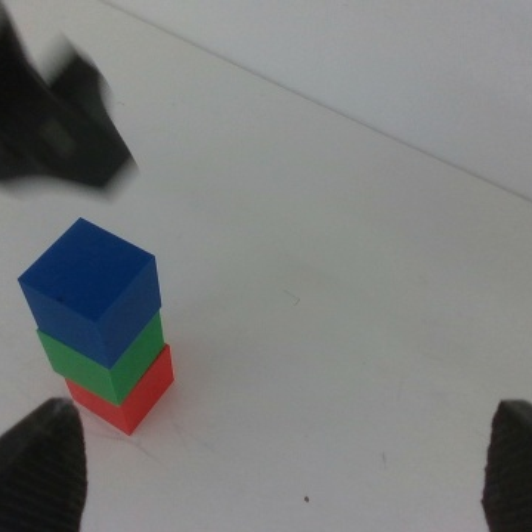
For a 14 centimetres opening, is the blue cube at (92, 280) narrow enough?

Yes.

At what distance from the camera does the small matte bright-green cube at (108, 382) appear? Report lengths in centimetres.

38.8 centimetres.

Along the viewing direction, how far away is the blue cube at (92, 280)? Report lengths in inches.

13.8 inches.

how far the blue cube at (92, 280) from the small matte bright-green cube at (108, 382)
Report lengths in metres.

0.071 metres.

